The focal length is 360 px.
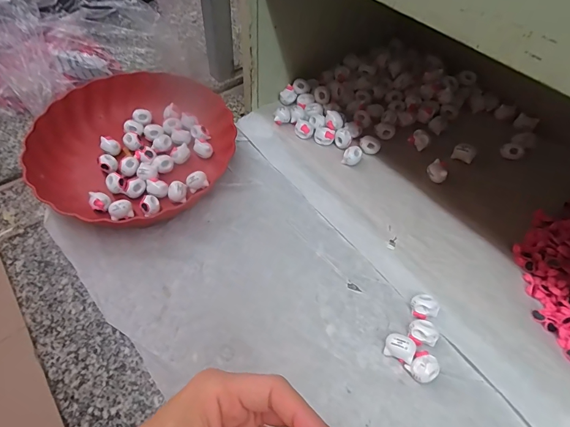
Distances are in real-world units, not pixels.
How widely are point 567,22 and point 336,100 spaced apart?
330mm

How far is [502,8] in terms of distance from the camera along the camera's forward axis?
0.213 m

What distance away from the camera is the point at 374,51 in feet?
1.873

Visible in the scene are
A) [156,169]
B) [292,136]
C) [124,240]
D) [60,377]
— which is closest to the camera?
[60,377]

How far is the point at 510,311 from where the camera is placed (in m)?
0.358

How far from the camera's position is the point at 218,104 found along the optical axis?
45.7cm

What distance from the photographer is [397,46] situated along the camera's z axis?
1.907 feet

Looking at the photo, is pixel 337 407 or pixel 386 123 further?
pixel 386 123

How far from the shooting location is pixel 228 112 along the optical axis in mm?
456

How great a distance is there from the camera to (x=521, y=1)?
205mm

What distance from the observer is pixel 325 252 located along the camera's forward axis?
1.325 ft

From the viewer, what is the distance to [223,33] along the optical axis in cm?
51.5

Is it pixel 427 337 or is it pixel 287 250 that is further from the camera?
pixel 287 250

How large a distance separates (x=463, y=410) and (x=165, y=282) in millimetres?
301

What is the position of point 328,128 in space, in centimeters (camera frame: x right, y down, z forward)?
(5.5, -11.1, 47.3)

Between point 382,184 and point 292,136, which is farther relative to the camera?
point 292,136

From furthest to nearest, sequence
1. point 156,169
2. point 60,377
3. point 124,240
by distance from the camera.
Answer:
point 156,169 > point 124,240 > point 60,377

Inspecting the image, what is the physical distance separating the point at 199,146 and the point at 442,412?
0.386m

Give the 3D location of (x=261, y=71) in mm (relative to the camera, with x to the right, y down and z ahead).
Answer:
(-32, -185, 466)

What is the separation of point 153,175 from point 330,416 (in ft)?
1.050

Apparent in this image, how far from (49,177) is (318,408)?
39.6 cm

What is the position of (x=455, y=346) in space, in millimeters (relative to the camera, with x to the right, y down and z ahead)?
(160, 126, 352)

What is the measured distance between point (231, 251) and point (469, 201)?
286 millimetres
